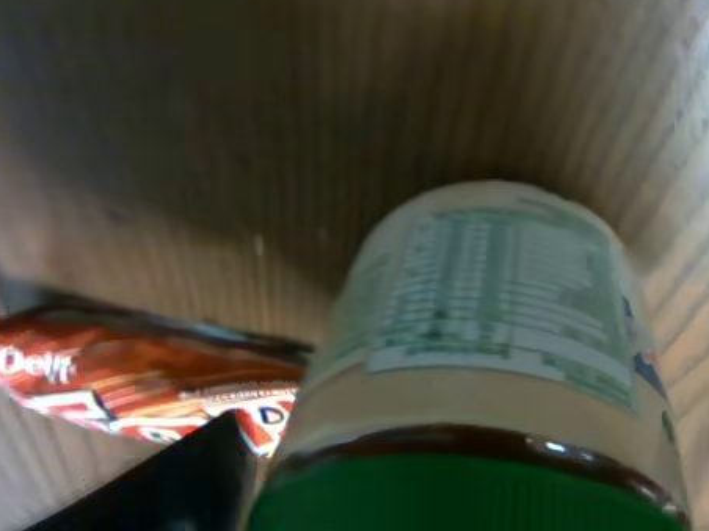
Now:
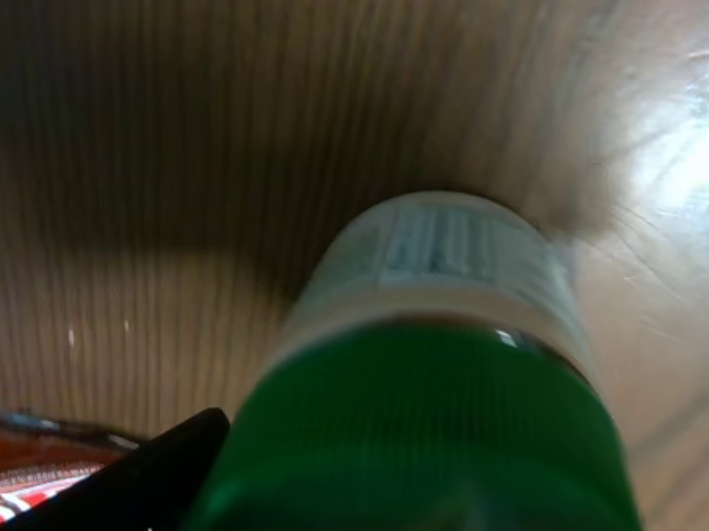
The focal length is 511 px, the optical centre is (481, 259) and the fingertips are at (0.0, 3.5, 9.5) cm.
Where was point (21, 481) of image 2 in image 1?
[224, 398]
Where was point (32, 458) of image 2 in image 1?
[229, 374]
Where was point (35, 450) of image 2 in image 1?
[228, 364]
